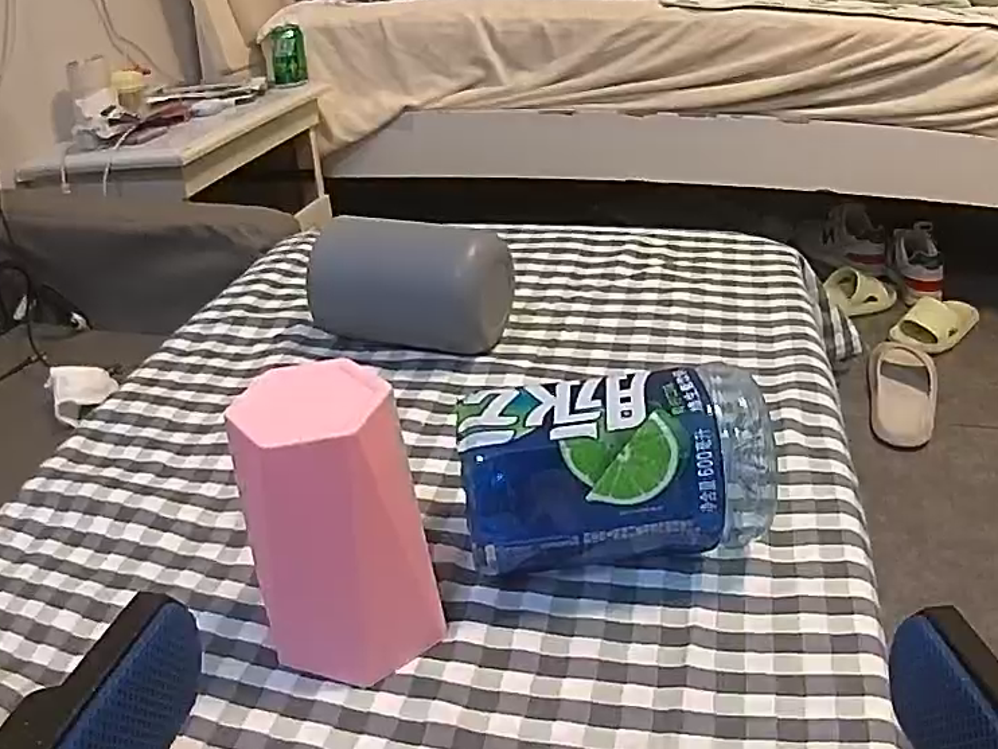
(1) Would a left-to-right scan of this photo reach the pink cup before the blue bottle at pixel x=628, y=465?
Solution: yes
(2) If a card slides sideways across the lens and the blue bottle at pixel x=628, y=465 is still visible after the pink cup is hidden, which side did the card come from, left or right?
Solution: left
(3) With y growing downward, would a filter keeping objects whose y is greater than the y of the blue bottle at pixel x=628, y=465 keep the grey cylinder at pixel x=389, y=283?
Solution: no
(4) A curtain is lowered over the photo from its top edge. Which of the grey cylinder at pixel x=389, y=283 or the pink cup gets covered first?
Solution: the grey cylinder
